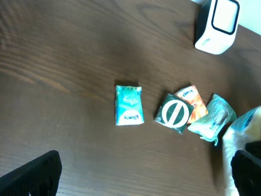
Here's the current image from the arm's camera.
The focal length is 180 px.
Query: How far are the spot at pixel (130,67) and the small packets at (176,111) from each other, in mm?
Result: approx. 137mm
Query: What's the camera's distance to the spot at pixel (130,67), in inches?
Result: approx. 15.3in
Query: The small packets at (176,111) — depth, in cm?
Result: approx. 35.1cm
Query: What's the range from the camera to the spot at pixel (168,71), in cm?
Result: approx. 41.3cm
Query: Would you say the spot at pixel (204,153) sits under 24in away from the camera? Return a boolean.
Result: true
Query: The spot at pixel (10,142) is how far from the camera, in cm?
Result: approx. 30.1cm
